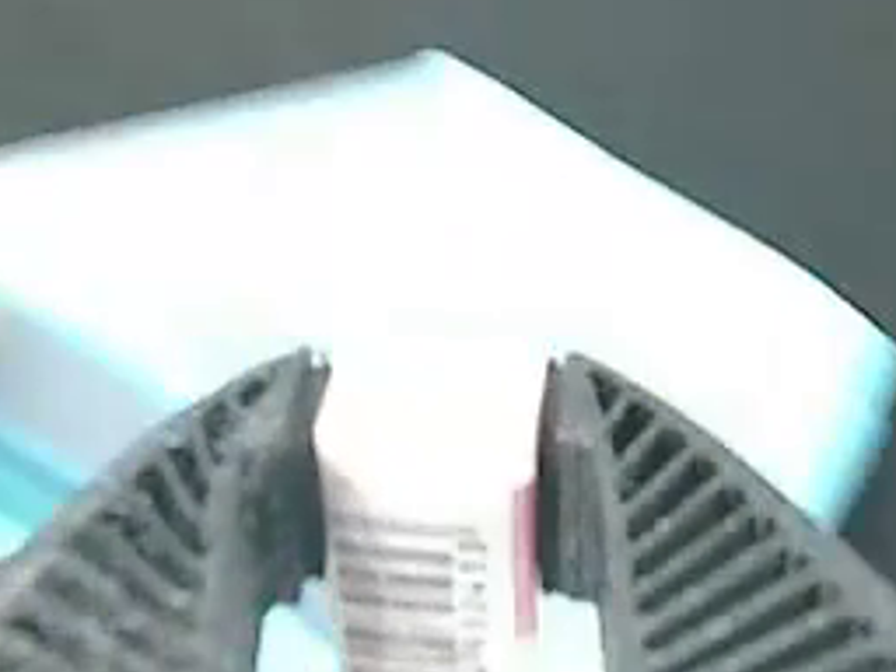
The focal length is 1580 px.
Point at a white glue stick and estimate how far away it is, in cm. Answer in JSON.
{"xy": [428, 586], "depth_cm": 12.4}
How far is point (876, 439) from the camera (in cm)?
34.8
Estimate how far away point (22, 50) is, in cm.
38.2
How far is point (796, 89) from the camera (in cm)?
40.5
